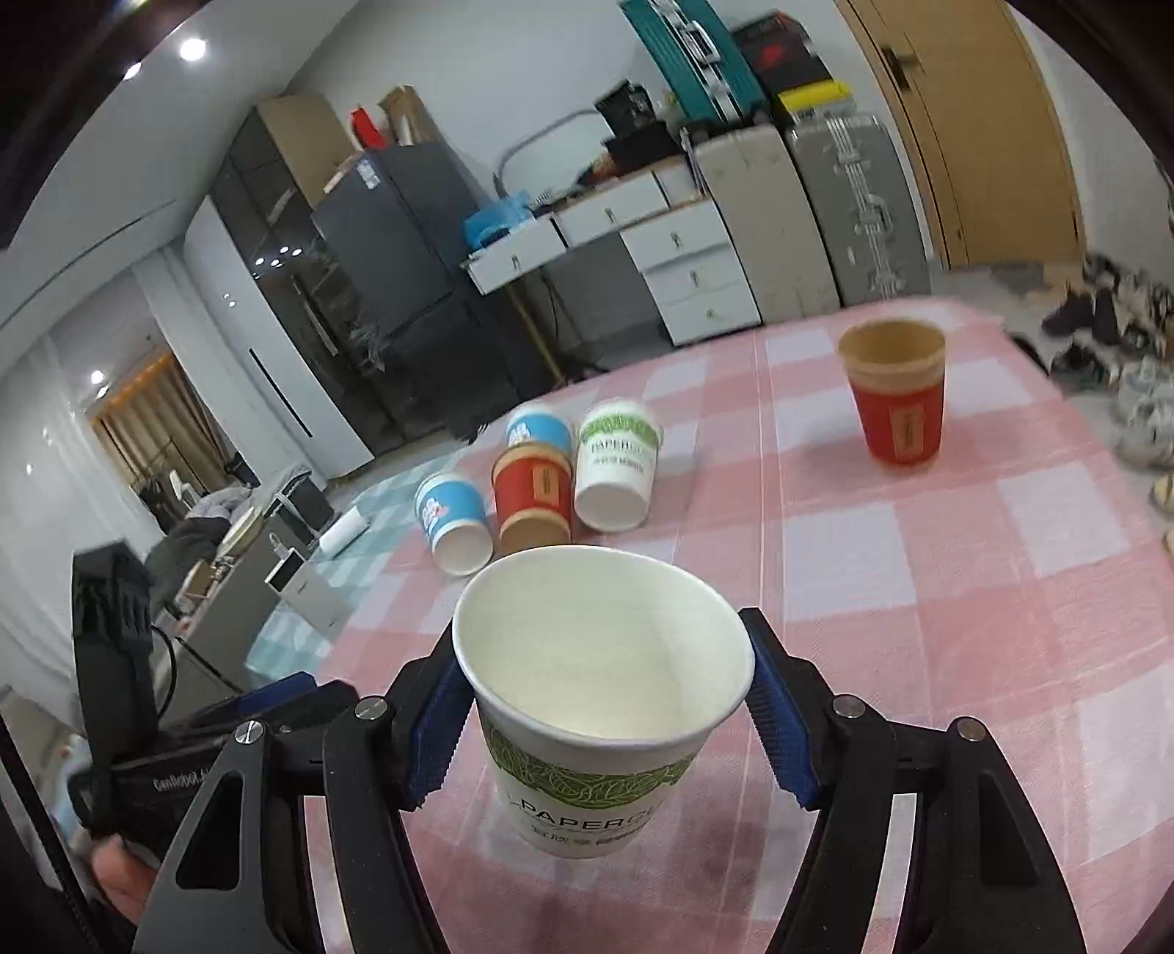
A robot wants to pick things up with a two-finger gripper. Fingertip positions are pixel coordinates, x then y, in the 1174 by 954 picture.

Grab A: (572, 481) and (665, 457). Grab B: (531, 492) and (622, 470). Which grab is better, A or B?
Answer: A

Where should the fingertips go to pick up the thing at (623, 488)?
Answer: [[570, 475], [671, 439]]

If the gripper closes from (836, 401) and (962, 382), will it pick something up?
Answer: Yes

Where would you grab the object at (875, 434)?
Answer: [[833, 386], [960, 378]]

